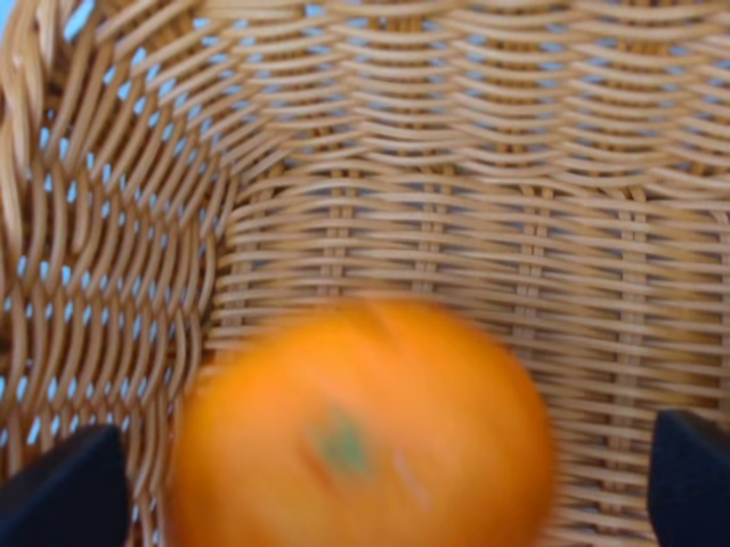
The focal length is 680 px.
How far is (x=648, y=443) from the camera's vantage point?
7.28 inches

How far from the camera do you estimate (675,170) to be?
190 mm

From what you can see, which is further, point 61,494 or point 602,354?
point 602,354

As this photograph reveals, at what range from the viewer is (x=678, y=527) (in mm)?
110

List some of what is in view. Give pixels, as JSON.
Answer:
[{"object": "blurred orange", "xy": [365, 439]}]

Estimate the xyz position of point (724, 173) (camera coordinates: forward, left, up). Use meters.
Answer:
(0.188, -0.098, 0.028)

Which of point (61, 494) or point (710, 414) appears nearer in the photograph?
point (61, 494)

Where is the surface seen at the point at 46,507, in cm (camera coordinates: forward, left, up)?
(9.3, 4.2, -3.1)

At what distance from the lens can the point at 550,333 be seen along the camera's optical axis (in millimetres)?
193

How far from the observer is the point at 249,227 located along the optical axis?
0.20m

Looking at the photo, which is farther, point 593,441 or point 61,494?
point 593,441

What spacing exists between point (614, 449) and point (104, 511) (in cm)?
13.2

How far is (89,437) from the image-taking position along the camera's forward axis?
4.31 inches

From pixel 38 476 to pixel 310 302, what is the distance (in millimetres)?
110

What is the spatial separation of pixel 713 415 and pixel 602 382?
2.9 cm

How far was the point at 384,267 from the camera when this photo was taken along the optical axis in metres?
0.20

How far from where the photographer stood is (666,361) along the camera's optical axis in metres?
0.19

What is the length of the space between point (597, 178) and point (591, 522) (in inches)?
3.66
